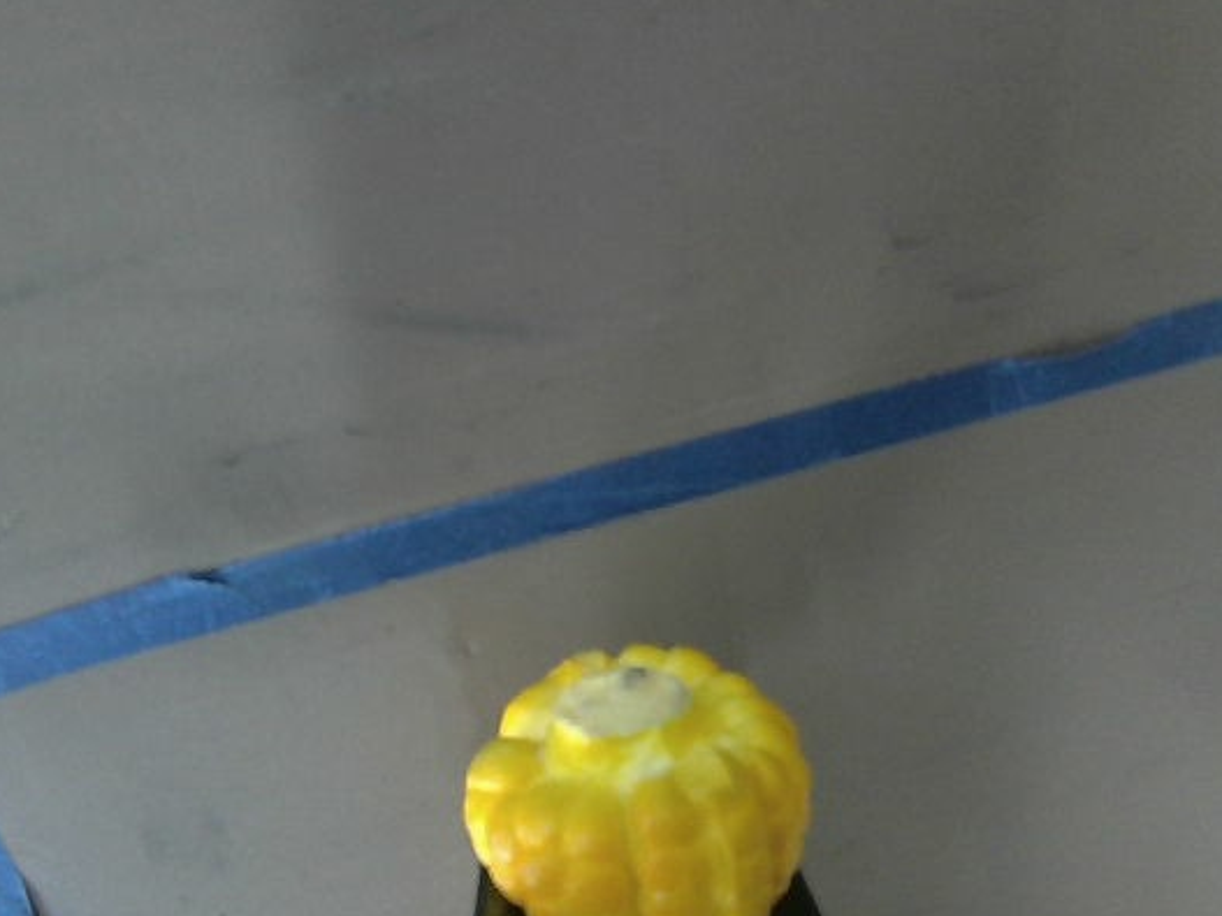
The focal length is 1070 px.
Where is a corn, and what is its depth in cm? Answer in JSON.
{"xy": [634, 805], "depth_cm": 12.6}
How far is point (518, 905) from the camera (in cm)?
13.5
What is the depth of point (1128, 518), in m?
0.182
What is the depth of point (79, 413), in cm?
14.4
